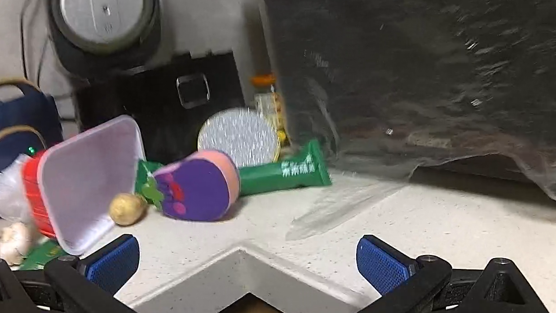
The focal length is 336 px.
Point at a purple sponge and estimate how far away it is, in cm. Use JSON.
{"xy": [197, 191], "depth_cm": 33.4}
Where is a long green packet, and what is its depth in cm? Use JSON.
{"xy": [283, 170], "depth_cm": 37.4}
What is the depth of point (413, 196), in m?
0.31
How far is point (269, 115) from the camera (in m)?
0.52
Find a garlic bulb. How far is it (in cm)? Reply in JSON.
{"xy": [15, 236], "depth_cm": 30.5}
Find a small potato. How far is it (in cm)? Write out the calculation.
Position in the image: (126, 209)
Edge pixels: (116, 196), (138, 221)
Size in the image = √((138 - 116)² + (221 - 196)²) = 33 px
Physical size ≈ 3.8 cm
Distance = focal length × physical size / size in the image = 336 × 3.8 / 33 = 38.7 cm
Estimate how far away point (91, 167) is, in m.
0.34
